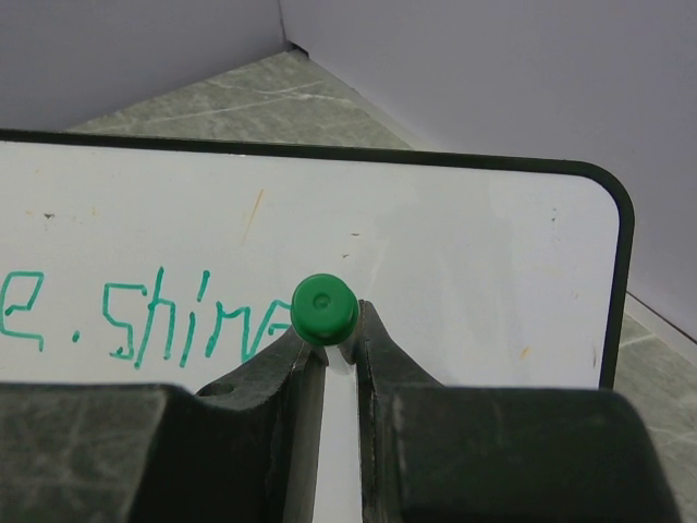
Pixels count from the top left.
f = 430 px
Input: What's the distance to point (304, 122) from the camera position in centimeters?
Output: Depth: 55.5 centimeters.
Input: Give me the depth of point (62, 26). I need it in centimeters.
Output: Estimated at 53.2 centimeters.
Input: Checking: how far is point (58, 476) from point (444, 378) in centimeters?
Output: I get 17.4 centimeters.
Input: Identify whichever of point (58, 476) and point (115, 168) lies farther from the camera.
Output: Point (115, 168) is further.
Input: whether point (417, 284) is farther from the viewer than point (300, 330)
Yes or no?
Output: yes
